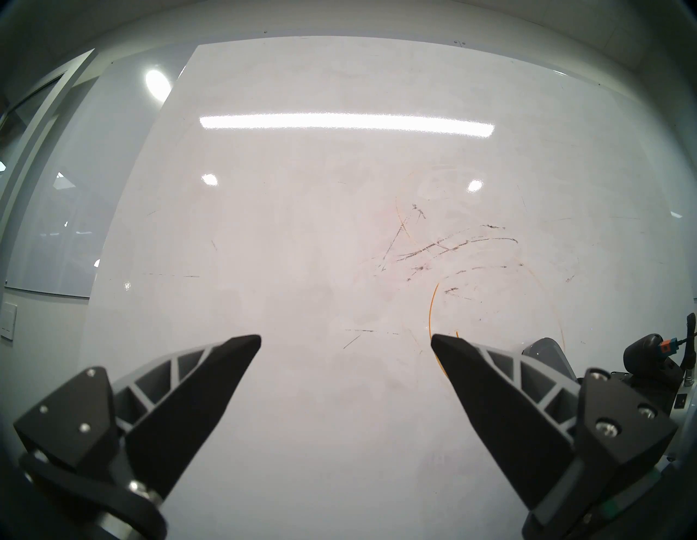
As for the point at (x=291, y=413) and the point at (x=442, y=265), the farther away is the point at (x=442, y=265).
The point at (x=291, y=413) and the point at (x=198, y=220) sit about 30.5 centimetres from each other.
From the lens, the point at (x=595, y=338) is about 34.1 centimetres away.
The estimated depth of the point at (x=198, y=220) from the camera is 38.6 centimetres.
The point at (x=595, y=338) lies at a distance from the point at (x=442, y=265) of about 27.0 centimetres.
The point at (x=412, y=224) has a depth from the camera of 39.6 centimetres.
